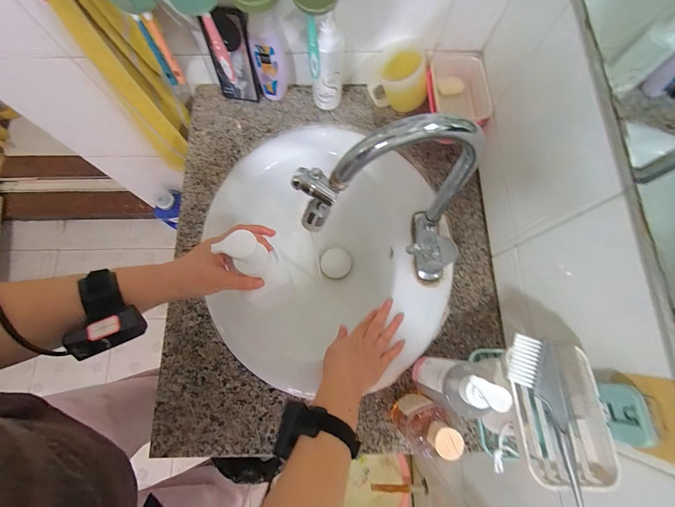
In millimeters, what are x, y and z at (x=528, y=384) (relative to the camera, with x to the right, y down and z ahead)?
(198, 136, 318)

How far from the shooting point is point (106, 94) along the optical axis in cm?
66.1

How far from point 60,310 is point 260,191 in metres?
0.37

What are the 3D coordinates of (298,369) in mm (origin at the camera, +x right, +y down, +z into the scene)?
(-66, 193, 497)

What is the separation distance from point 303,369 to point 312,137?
0.44 metres

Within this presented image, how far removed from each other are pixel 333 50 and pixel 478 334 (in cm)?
54.3

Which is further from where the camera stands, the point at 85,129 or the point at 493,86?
the point at 85,129

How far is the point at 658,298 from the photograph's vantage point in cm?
26.2

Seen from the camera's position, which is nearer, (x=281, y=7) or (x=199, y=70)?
(x=281, y=7)

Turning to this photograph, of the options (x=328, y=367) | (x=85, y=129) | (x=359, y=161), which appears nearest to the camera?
(x=359, y=161)

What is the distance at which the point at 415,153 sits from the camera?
2.023ft

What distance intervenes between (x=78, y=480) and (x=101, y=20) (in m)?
0.60

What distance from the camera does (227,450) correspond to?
461 millimetres

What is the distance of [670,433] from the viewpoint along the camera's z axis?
0.869 ft

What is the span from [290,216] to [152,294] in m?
0.34

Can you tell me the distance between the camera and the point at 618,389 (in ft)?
0.97

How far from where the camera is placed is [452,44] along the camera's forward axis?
22.57 inches

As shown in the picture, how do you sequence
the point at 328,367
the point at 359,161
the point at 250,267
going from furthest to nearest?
the point at 328,367 → the point at 250,267 → the point at 359,161

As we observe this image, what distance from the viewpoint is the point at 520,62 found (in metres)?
0.47

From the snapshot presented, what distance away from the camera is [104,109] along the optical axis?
0.71m

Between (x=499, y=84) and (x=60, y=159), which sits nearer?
(x=499, y=84)

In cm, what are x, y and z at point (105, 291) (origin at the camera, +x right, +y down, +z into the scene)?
(-26.2, 4.4, 33.4)

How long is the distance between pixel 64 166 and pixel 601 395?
6.432ft
